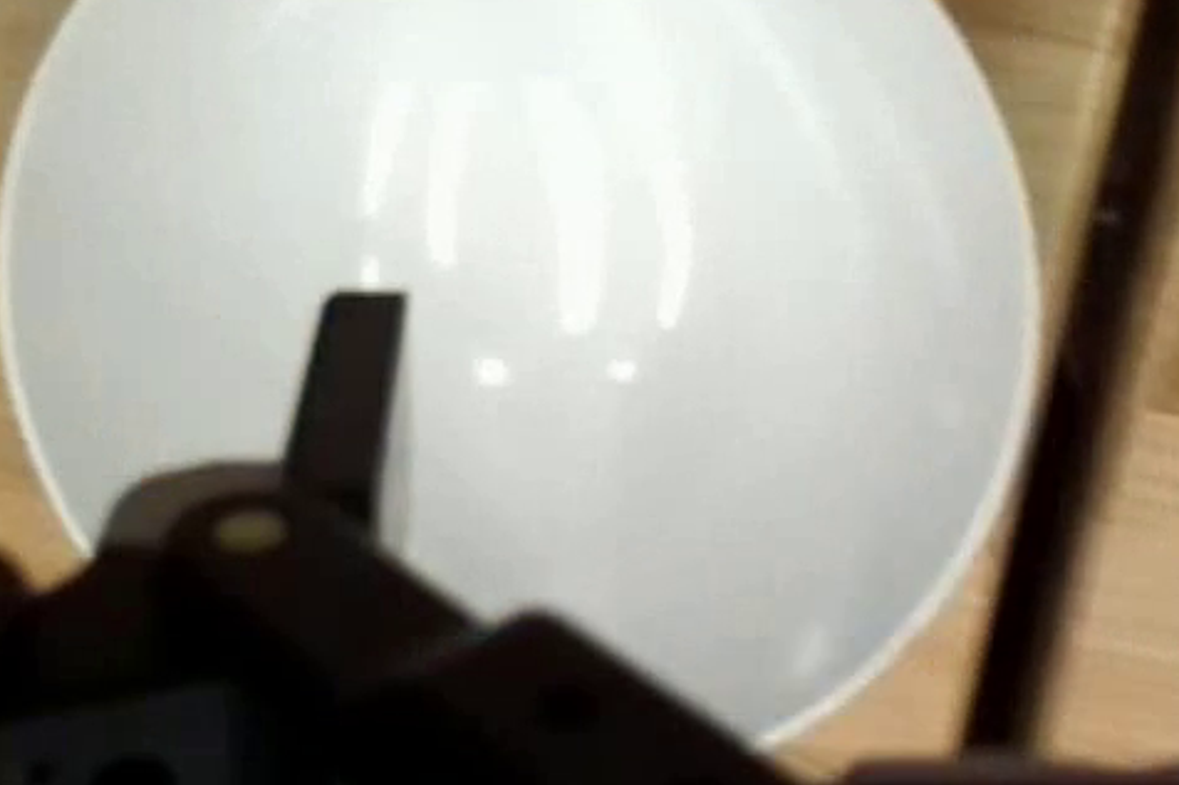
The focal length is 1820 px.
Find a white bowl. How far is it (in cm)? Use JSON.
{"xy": [528, 231], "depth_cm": 35.5}
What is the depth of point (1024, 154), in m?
0.358
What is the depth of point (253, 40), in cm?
32.4
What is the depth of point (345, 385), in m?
0.136
